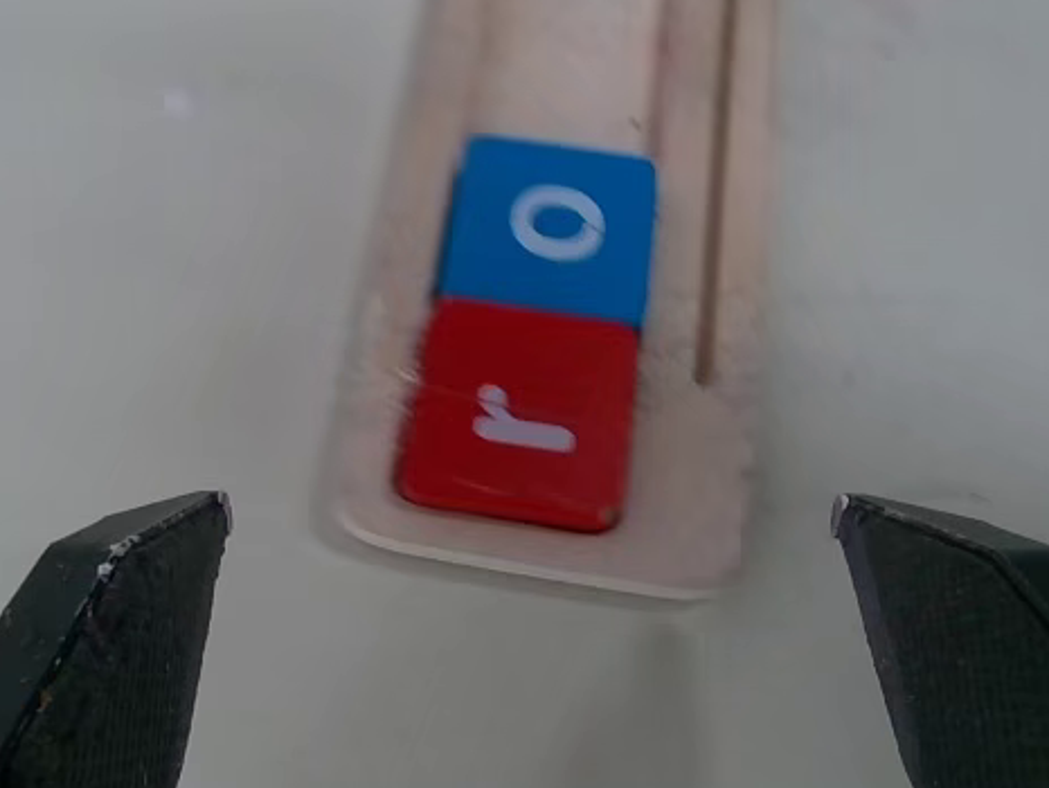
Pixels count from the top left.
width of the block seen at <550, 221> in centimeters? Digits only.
3.2
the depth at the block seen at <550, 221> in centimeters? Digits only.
13.9
